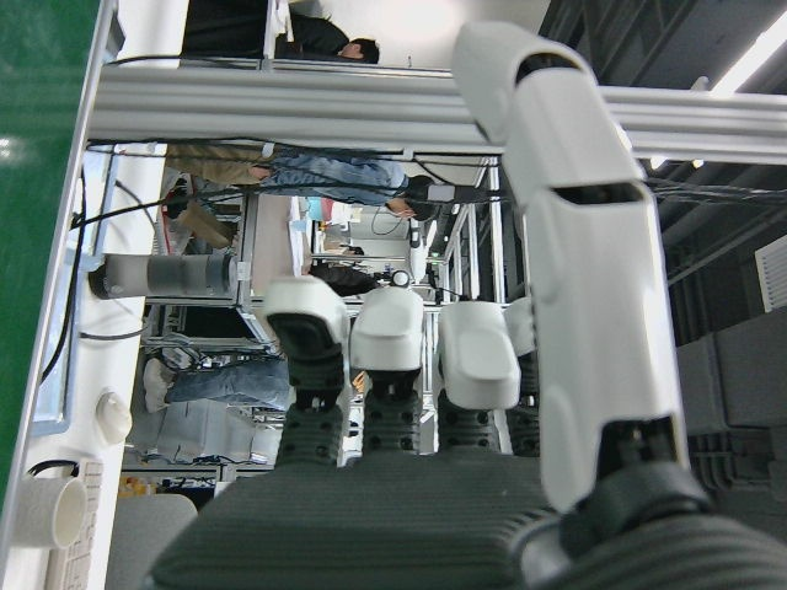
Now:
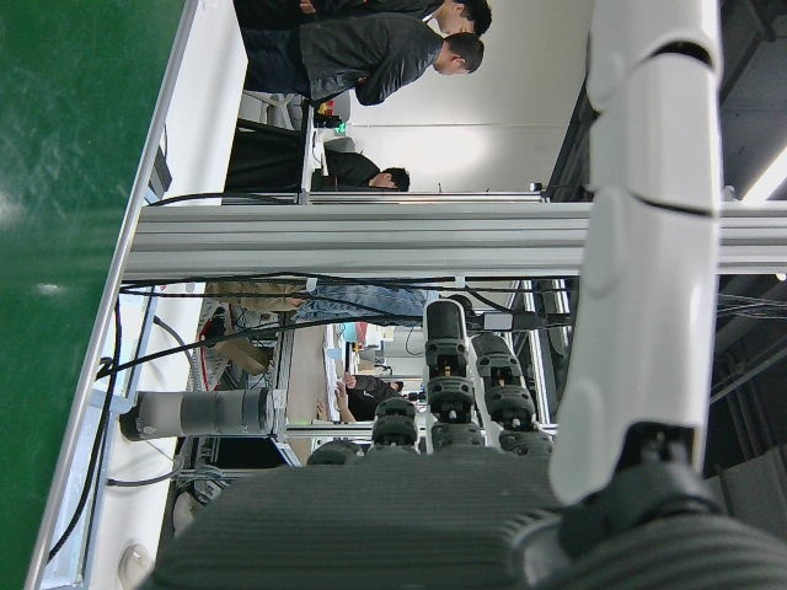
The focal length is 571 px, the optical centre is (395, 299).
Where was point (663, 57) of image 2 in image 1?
moved
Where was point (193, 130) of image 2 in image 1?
out of view
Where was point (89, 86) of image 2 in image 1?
out of view
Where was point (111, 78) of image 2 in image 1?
out of view
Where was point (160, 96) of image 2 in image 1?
out of view
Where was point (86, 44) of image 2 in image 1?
out of view
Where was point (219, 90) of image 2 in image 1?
out of view
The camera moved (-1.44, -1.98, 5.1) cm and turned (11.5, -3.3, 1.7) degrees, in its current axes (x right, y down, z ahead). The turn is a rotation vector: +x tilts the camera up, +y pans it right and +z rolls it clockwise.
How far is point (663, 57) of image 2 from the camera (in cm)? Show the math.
Same point in image 1: it moved, so can't triangulate
Depth by eye ≈ 7.5 cm
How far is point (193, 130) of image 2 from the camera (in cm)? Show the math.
Same point in image 1: out of view, so can't triangulate
Depth by eye ≈ 113.3 cm
